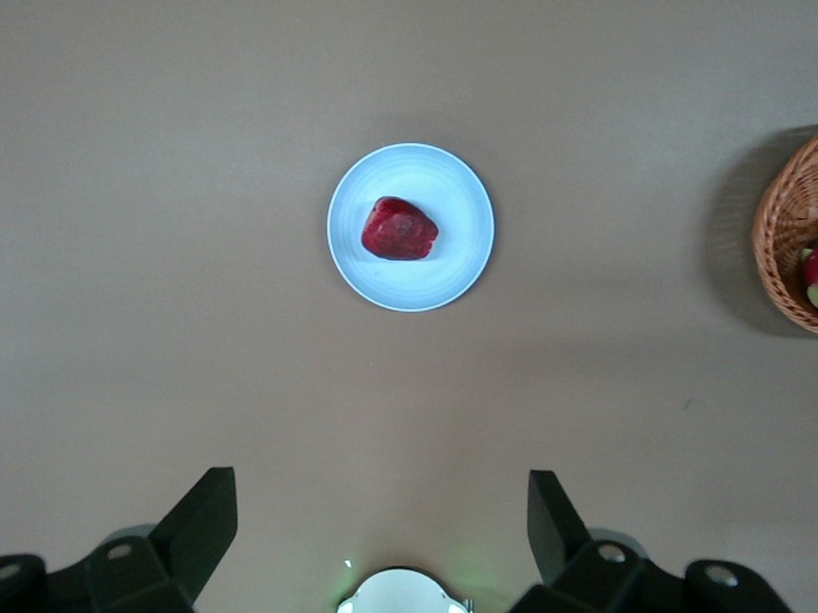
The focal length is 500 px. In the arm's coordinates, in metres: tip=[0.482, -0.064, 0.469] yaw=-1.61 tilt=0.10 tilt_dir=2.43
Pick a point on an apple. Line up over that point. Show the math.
Apple: at (399, 229)
Where the gripper would land: (427, 301)
Gap right in the image: about -0.029 m
Gap up in the image: about 0.089 m
Image right, in the arm's axes = (cos(yaw), sin(yaw)) = (cos(-1.61), sin(-1.61)) = (-0.039, -0.999)
Image up, in the arm's axes = (-sin(yaw), cos(yaw)) = (0.999, -0.039)
Move = gap right * image right + gap up * image up = -0.029 * (-0.039, -0.999) + 0.089 * (0.999, -0.039) = (0.090, 0.026) m
New position = tip + move = (0.482, -0.064) + (0.090, 0.026) = (0.572, -0.038) m
Length of the move = sqrt(0.090^2 + 0.026^2) = 0.094 m
Lined up before the move (within 0.02 m)? 0.094 >= 0.02, so no
